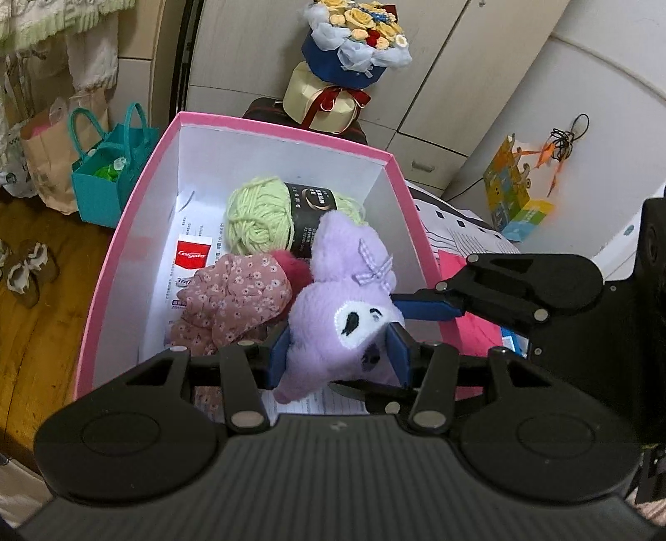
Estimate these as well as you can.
<question>What's the depth of pixel (252, 53) in this frame (mm)? Answer in a sentence.</question>
<answer>Its depth is about 718 mm.</answer>
<question>Camera-to-cream box at (303, 91) range (mm)? Answer in a sentence.</question>
<answer>That's 670 mm.</answer>
<question>How far from the camera would you say the pink box at (125, 233) is (mm)? Tell me briefly.</question>
<answer>149 mm or so.</answer>
<question>Figure out whether pixel (354, 343) or the green yarn ball at (258, 217) is nearer the camera. Answer in a sentence.</question>
<answer>It's pixel (354, 343).</answer>
<question>Determine the distance from the pink box at (125, 233) to the purple plush toy at (333, 316). Measure in mm. Tell me briefly.</question>
<answer>approx 127 mm</answer>
<question>How far does the toothpaste carton at (194, 254) lie from the point of view of this shot (mm)? Tell me briefly.</question>
<answer>Depth: 265 mm.</answer>
<question>Judging by depth only, is the purple plush toy at (333, 316) nearer to the viewer than pixel (425, 212)?</question>
<answer>Yes</answer>
<question>distance the green yarn ball at (258, 217) and the cream box at (303, 91)
Measure in mm. Tell me briefly.</question>
<answer>About 567 mm apart.</answer>
